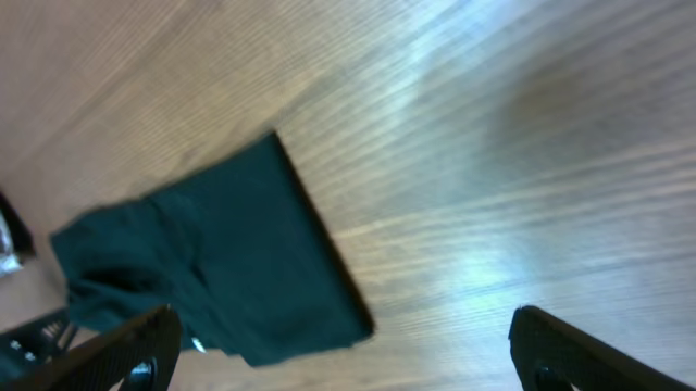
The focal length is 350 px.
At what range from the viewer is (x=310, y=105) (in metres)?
0.269

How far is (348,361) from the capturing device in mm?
361

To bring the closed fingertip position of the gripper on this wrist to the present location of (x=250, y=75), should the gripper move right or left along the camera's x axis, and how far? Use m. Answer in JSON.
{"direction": "left", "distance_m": 0.074}

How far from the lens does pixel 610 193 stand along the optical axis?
0.214 m

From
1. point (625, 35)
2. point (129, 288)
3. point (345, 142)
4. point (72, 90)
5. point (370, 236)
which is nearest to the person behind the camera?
point (625, 35)

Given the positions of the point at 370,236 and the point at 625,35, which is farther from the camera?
the point at 370,236

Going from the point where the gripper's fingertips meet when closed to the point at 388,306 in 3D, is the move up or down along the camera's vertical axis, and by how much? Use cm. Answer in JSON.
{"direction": "down", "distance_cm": 6.6}

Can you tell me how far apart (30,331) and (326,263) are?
0.392m

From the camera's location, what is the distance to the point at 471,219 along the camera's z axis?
25.5 centimetres

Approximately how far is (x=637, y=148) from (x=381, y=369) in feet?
0.926

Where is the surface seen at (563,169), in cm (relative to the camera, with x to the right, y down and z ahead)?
(13.7, -1.5, 21.9)

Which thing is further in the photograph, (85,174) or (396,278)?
(85,174)

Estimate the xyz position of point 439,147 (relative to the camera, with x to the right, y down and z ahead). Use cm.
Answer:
(6.6, -3.2, 24.3)

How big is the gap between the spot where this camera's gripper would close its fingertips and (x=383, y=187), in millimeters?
183

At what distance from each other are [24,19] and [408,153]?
0.406 meters

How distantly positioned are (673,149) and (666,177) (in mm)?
17

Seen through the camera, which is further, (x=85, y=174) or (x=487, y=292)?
(x=85, y=174)

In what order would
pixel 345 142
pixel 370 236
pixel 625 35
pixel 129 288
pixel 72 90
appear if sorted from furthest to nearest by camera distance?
pixel 129 288
pixel 72 90
pixel 370 236
pixel 345 142
pixel 625 35

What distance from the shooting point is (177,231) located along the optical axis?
0.379 m

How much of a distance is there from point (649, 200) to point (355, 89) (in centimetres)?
19.6

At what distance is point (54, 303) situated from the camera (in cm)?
58.1

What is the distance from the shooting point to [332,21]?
0.781 ft

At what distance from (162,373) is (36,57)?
0.436m

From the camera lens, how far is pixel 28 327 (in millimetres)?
423

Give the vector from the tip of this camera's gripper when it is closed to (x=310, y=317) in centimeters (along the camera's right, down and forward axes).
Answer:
(-3.3, 8.6, 25.1)

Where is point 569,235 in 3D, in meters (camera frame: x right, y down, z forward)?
(0.149, 0.027, 0.233)

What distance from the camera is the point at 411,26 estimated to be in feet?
0.725
